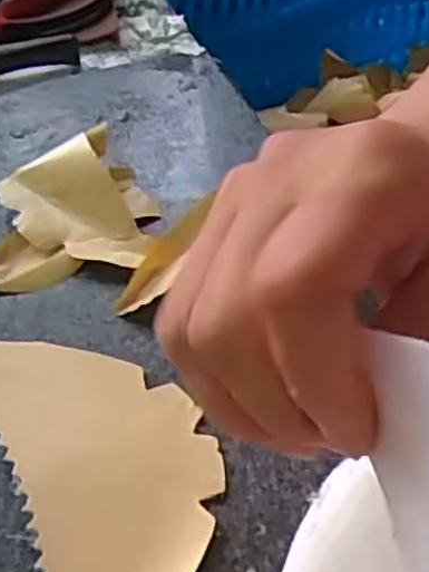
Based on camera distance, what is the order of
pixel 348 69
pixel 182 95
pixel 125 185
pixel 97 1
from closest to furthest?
1. pixel 125 185
2. pixel 182 95
3. pixel 97 1
4. pixel 348 69

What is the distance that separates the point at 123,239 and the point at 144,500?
127mm

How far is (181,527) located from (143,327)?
0.091m

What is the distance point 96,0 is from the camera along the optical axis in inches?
19.76

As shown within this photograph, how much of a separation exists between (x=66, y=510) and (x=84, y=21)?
33.7 centimetres

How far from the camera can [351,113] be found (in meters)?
0.650

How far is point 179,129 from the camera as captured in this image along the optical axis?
404 mm

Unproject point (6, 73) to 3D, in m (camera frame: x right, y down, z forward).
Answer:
(-0.126, -0.129, 0.462)

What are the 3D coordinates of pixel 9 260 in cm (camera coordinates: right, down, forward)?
(-9.3, -1.1, 34.1)

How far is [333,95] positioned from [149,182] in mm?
331

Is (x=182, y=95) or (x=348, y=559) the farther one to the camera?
(x=182, y=95)

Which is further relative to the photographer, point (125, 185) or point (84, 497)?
point (125, 185)

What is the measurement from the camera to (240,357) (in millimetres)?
171

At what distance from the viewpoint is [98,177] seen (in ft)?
1.175

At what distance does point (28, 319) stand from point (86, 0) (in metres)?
0.267

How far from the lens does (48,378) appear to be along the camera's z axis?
0.301 m

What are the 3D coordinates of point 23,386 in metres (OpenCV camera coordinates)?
(-0.075, 0.040, 0.298)

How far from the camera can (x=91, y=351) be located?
0.310 m

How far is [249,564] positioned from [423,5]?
67.6 cm

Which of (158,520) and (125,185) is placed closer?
(158,520)

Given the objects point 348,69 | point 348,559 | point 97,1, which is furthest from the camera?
point 348,69

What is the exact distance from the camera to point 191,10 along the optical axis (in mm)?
698

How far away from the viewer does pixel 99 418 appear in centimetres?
28.9
